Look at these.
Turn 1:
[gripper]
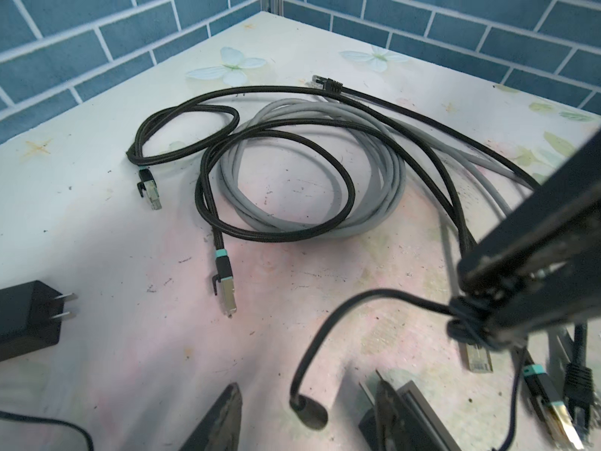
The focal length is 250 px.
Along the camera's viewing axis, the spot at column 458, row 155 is 0.29m out.
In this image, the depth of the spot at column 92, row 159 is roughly 0.27m.
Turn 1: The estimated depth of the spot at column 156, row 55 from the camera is 0.41m.
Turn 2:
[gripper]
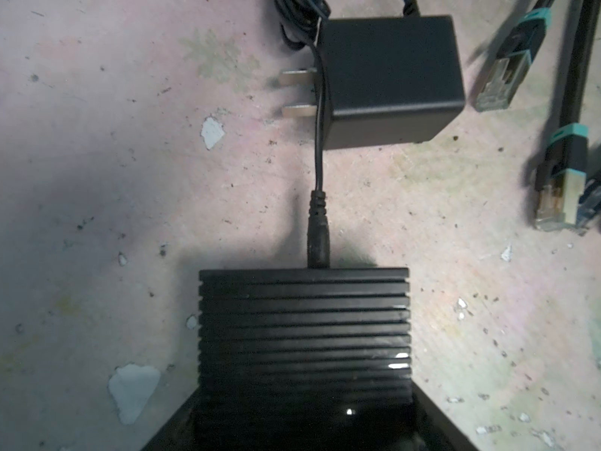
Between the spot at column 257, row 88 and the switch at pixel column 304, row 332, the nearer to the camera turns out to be the switch at pixel column 304, row 332.
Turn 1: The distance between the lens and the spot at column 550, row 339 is 0.18m.
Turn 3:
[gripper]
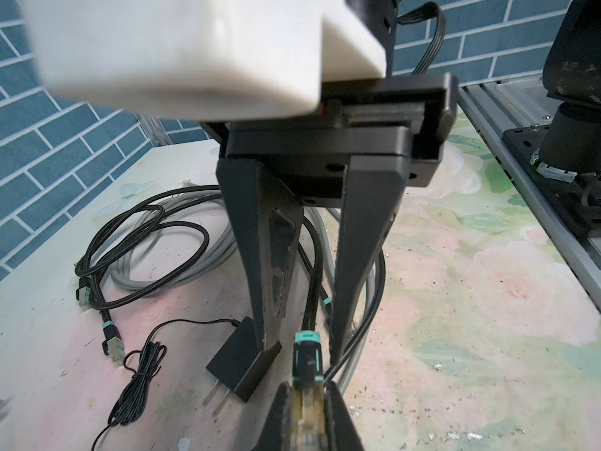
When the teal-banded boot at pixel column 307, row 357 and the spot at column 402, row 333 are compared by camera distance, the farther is the spot at column 402, row 333.
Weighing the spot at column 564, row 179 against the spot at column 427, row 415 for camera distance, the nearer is the spot at column 427, row 415.
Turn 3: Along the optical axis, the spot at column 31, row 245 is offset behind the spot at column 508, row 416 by 0.30m.
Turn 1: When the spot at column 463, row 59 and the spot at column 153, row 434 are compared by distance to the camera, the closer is the spot at column 153, row 434.
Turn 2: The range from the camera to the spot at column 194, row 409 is 0.07m.
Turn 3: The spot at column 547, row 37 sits 0.46m from the camera.
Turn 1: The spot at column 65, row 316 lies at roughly 0.17m from the camera.
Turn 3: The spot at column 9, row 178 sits 0.43m from the camera.
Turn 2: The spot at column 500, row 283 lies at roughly 0.11m from the camera.
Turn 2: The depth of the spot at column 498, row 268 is 0.11m.
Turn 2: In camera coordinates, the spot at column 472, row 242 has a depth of 0.11m.
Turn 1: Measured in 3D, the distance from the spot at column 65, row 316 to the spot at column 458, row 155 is 0.38m.
